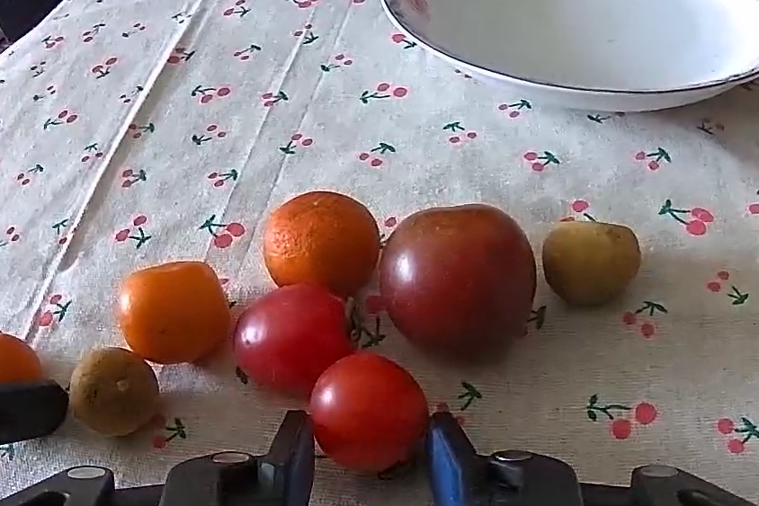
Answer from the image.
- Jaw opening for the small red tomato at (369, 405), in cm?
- Roughly 2.7 centimeters.
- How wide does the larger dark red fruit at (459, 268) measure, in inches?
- Roughly 1.6 inches.
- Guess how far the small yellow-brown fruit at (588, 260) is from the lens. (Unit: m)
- Roughly 0.169 meters.
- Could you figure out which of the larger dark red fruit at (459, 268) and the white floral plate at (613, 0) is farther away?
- The white floral plate.
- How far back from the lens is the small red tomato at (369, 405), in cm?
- Roughly 14.9 centimeters.
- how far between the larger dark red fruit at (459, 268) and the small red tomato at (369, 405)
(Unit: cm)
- Roughly 3.9 centimeters.
